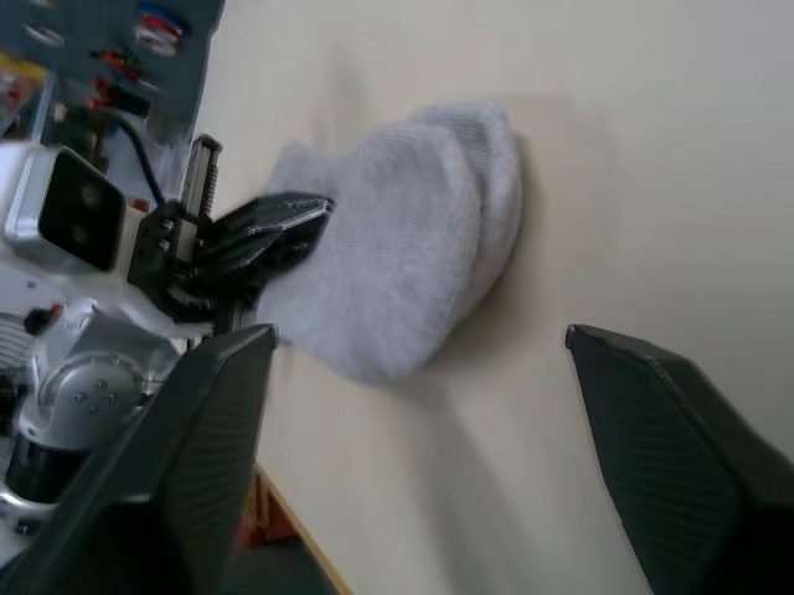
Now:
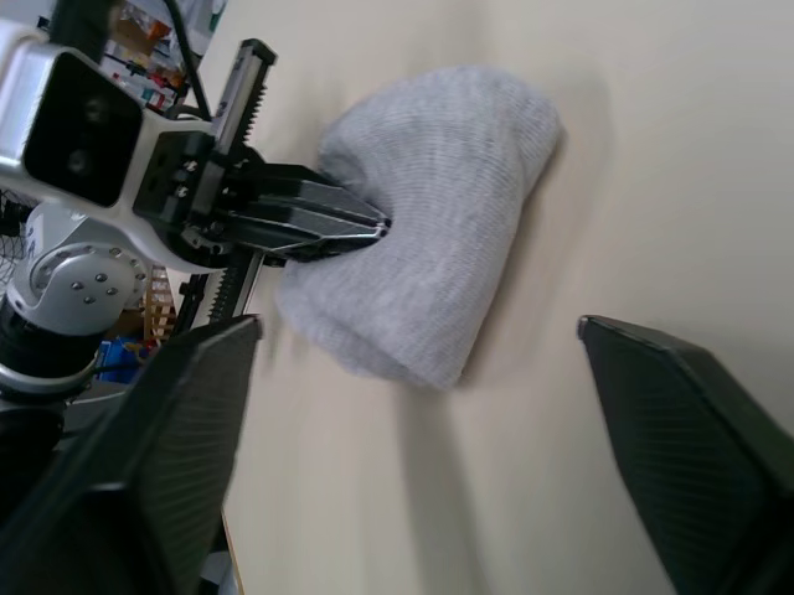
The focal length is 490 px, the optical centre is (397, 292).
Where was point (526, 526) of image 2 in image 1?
[540, 292]
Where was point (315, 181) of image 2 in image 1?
moved
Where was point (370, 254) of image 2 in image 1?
moved
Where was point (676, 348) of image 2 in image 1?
on the gripper
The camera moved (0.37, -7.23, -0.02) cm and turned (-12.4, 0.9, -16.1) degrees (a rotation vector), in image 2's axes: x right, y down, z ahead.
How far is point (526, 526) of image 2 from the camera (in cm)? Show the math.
In image 1: (540, 292)
Lens distortion: small
With the camera's turn undone = (540, 292) rotated by (12.4, -0.9, 16.1) degrees = (543, 226)
Shift in y = 226 - 526 = -300 px
Pixels from centre = 226 - 292 = -66 px
Depth = (focal length * move down - pixels from centre * move ahead) / shift = (490 * (-7.23) - (-66) * (-0.02)) / (-300) = (-3542.7 - 1.32) / (-300) = -3544.02 / (-300) = 11.8 cm
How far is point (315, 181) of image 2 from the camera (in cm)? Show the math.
In image 1: it moved, so can't triangulate
Depth ≈ 17.0 cm
